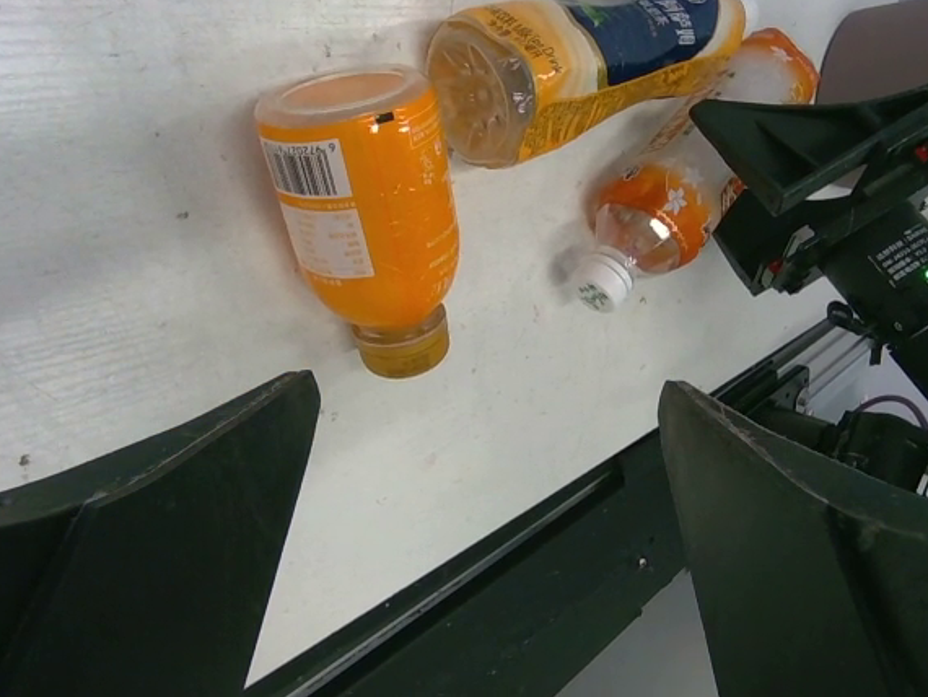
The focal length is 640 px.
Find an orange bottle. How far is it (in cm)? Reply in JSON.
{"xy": [352, 140], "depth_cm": 20.1}
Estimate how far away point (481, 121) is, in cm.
26.5
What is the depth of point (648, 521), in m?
0.50
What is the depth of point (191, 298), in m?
0.24
